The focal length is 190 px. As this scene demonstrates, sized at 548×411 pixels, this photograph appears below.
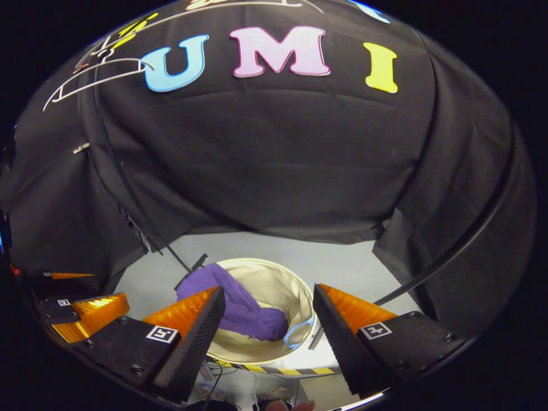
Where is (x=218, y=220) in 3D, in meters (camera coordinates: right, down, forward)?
(-0.317, 0.094, 1.006)

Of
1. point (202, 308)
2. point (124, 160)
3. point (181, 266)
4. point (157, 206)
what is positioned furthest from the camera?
point (181, 266)

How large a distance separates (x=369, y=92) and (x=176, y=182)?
3.224 feet

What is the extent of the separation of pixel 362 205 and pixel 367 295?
55.4cm

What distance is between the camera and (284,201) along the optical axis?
884 mm

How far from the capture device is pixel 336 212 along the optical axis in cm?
93.0

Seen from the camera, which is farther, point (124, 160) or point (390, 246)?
point (390, 246)

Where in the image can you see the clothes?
(241, 308)

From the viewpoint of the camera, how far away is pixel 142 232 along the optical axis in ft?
3.143

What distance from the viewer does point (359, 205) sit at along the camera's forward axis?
0.905 meters

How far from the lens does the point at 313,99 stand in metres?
0.558

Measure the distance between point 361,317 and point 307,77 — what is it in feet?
2.404

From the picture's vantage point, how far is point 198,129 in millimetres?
636

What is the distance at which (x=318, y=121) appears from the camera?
62.2 cm

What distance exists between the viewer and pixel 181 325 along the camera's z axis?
7.8cm

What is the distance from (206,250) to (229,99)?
91.4 centimetres

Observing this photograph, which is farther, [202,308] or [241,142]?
[241,142]

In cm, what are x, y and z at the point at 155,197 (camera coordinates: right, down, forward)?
(-63.1, -5.1, 83.1)
